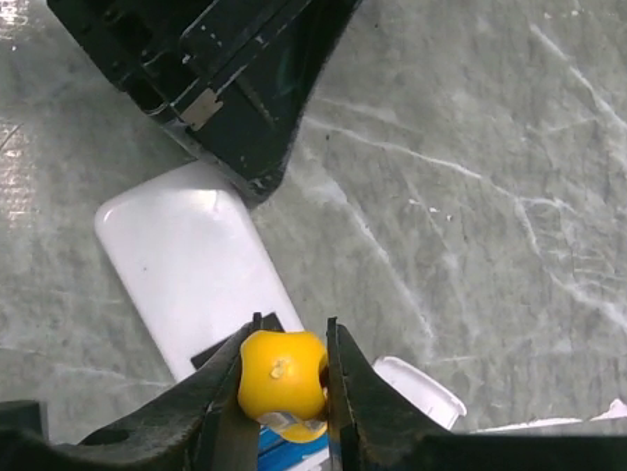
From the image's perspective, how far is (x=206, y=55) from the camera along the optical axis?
12.2 cm

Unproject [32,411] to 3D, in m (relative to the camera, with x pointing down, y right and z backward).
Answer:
(0.067, -0.107, -0.203)

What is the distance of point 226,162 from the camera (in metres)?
0.186

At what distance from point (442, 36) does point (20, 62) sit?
178 mm

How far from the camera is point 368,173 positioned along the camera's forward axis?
0.804ft

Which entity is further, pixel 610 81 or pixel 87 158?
pixel 610 81

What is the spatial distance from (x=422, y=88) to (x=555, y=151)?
2.94 inches

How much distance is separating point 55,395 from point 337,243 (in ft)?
0.427

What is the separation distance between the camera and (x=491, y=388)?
25.7cm

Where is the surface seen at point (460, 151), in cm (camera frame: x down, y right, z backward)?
(-3.9, 6.8, -25.6)

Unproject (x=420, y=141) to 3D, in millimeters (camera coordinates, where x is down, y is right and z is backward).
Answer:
(-42, 48, -252)

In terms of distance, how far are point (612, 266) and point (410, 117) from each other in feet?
0.427

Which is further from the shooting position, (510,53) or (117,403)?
(510,53)

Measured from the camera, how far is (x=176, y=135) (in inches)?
5.84

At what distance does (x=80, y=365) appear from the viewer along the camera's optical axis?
213 millimetres

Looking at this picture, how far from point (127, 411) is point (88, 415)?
15 millimetres

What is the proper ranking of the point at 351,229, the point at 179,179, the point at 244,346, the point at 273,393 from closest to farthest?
the point at 273,393 < the point at 244,346 < the point at 179,179 < the point at 351,229

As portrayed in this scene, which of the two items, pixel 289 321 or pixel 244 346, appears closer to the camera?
pixel 244 346

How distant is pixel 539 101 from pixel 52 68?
217 millimetres

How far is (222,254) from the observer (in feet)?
0.689

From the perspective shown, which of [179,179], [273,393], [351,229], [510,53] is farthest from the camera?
[510,53]

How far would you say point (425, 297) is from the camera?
25.0 centimetres

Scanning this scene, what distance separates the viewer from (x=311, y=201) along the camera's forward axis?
238 mm
